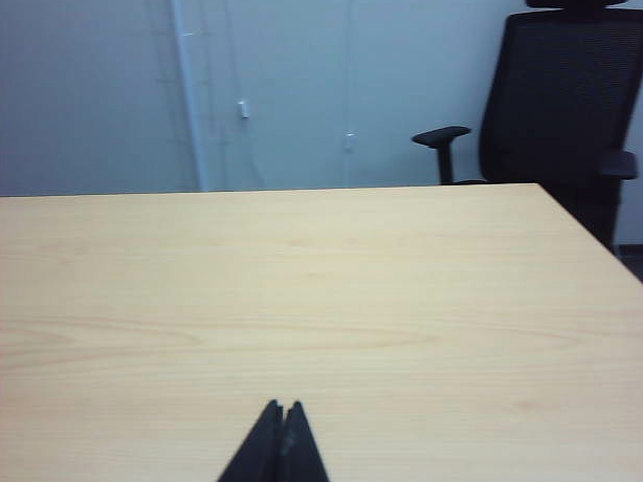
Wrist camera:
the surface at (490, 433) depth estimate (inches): 12
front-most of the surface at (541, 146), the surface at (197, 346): surface at (197, 346)
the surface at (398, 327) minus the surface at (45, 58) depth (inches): -56
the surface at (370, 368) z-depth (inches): 14
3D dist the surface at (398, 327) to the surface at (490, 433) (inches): 5
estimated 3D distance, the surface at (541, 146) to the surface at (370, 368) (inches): 55
